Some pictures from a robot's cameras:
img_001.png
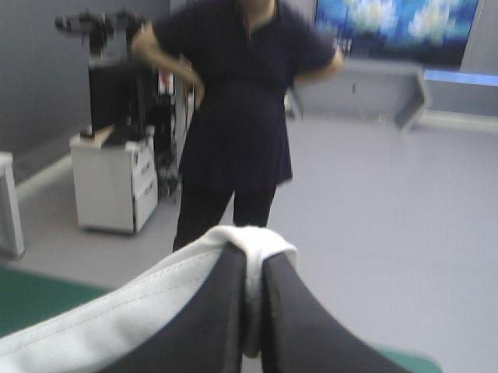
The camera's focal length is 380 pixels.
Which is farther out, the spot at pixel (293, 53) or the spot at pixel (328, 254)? the spot at pixel (328, 254)
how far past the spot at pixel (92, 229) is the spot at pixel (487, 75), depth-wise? ~116 centimetres
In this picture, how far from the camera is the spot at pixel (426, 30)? ~307 centimetres
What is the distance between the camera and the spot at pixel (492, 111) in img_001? ~355 centimetres
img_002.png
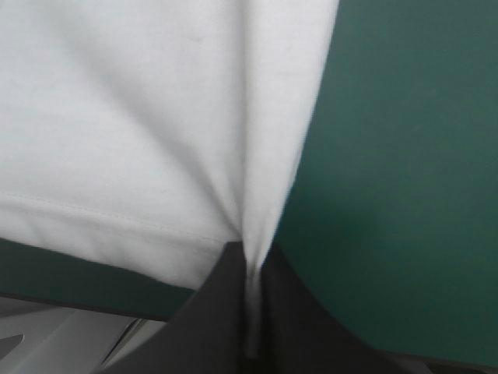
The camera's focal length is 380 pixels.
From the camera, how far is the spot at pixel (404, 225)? ~16 centimetres
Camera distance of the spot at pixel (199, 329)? ~7 centimetres
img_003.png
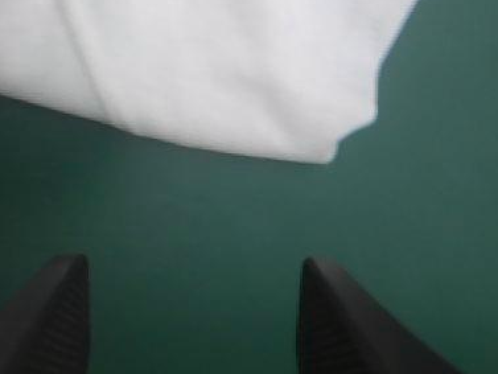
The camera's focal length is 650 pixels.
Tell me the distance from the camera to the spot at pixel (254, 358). ~25 centimetres
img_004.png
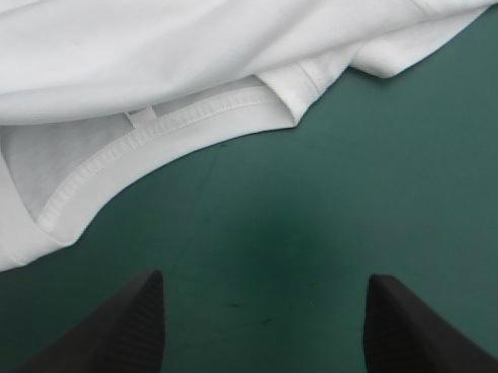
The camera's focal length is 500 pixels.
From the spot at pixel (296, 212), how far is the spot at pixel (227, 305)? ~6 centimetres
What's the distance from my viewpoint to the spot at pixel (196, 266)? ~28 centimetres
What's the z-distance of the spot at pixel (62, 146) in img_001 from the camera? ~278 centimetres
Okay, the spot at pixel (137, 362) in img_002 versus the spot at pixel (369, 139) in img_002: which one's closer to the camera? the spot at pixel (137, 362) in img_002
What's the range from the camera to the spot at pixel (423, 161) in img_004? ~28 centimetres
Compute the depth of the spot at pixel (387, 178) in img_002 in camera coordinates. ~16 centimetres
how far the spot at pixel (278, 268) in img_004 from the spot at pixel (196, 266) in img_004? ~5 centimetres
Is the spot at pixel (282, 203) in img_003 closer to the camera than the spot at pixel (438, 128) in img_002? nope
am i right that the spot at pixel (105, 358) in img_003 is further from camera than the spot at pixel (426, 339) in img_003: nope
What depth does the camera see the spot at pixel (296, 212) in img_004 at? ~28 centimetres
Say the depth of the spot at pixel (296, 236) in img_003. ~24 centimetres
